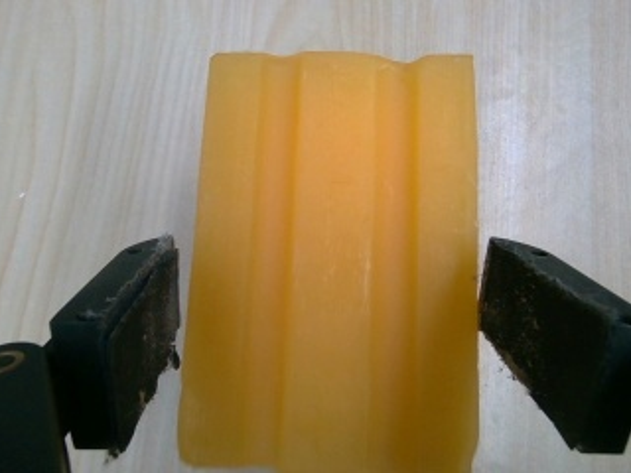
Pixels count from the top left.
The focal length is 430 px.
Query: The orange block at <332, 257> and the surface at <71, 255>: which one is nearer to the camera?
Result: the orange block at <332, 257>
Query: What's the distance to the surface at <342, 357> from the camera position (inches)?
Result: 3.9 in
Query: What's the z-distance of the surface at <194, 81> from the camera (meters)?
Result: 0.206 m
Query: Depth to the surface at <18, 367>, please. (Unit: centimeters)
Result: 5.9 cm
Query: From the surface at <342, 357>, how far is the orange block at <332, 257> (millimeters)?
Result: 24 mm
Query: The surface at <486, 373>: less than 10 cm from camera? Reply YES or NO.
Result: NO
